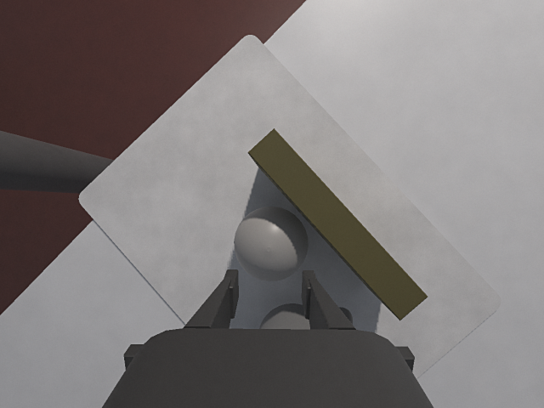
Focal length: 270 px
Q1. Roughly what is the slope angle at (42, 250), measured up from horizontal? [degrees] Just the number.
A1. 0

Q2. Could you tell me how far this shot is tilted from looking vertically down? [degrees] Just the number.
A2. 3

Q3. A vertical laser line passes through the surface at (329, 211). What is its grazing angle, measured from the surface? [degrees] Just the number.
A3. 90

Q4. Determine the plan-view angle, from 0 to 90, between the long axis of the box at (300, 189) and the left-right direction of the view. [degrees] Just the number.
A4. 48

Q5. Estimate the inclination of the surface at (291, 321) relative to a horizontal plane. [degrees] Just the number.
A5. 89

